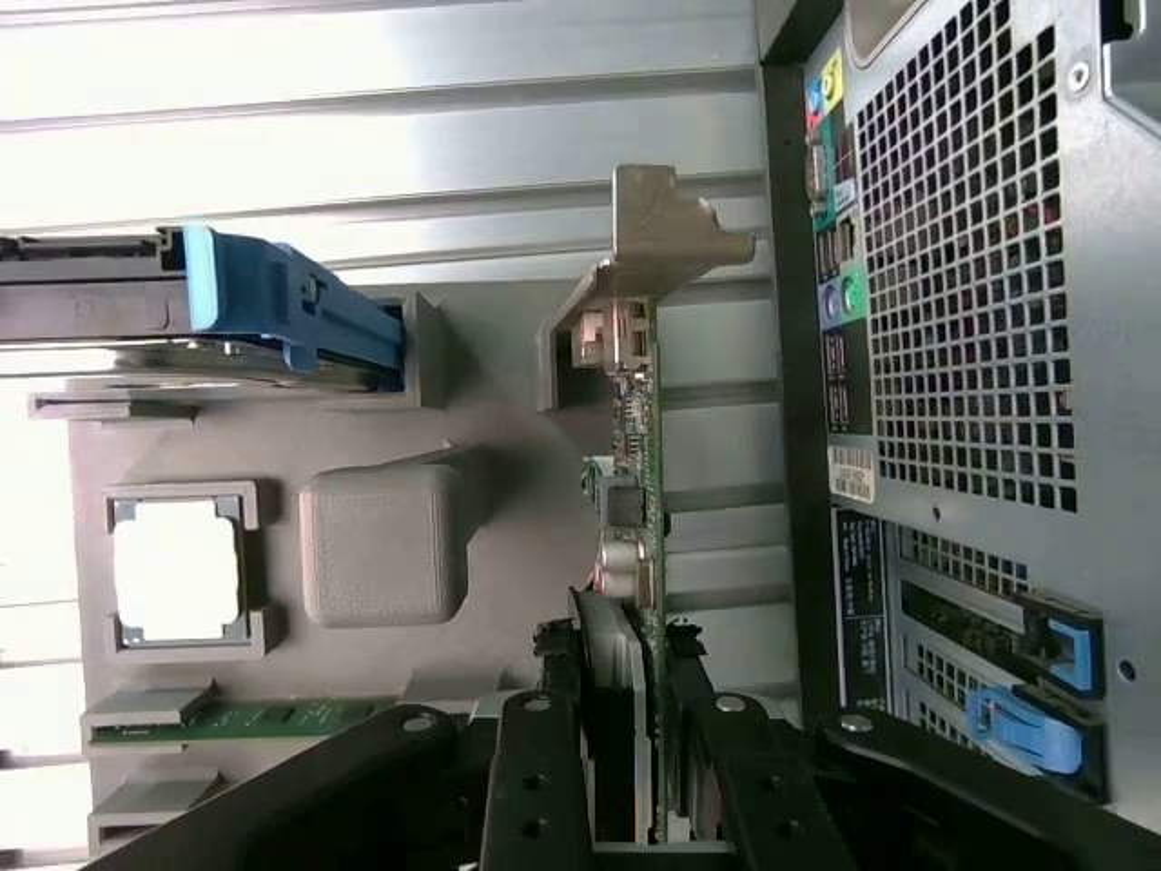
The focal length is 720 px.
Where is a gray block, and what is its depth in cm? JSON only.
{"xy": [380, 543], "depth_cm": 13.0}
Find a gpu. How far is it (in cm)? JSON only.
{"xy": [630, 490], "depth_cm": 14.7}
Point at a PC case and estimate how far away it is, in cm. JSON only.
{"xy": [980, 309], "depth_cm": 16.1}
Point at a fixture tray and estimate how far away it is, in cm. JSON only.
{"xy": [488, 470], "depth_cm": 27.0}
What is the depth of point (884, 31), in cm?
19.6
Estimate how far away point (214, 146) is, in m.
0.270
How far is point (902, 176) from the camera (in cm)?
19.2
